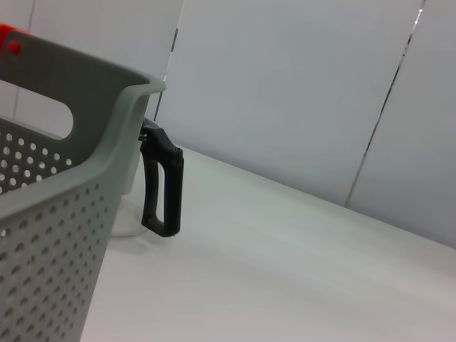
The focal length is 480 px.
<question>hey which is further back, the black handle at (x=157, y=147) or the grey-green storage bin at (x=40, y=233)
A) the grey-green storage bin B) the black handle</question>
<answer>B</answer>
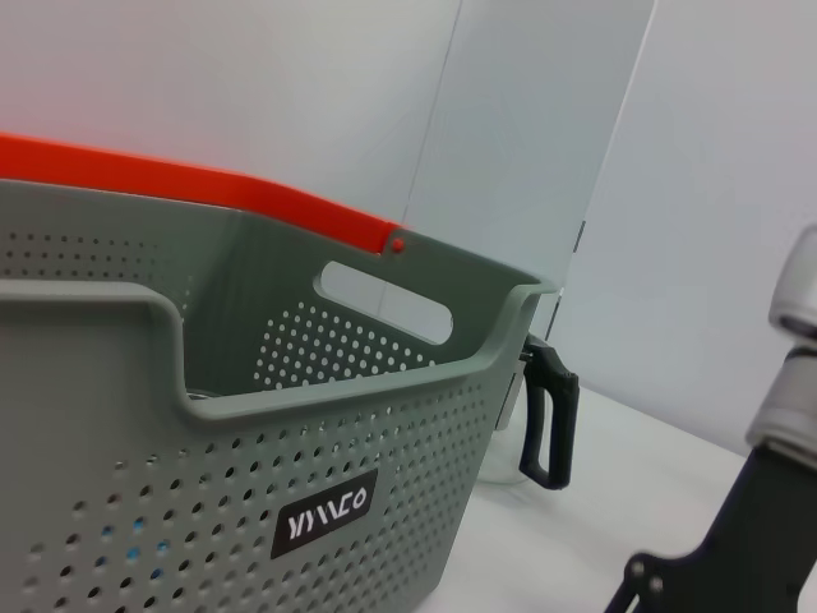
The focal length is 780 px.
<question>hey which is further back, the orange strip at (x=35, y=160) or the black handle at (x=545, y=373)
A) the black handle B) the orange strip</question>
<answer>A</answer>
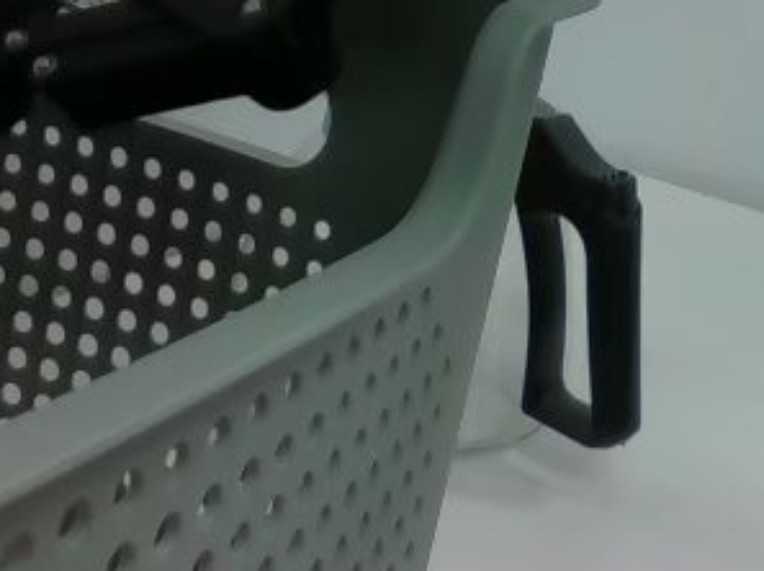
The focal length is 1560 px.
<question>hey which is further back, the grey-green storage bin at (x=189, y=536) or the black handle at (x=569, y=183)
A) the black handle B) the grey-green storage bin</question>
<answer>A</answer>
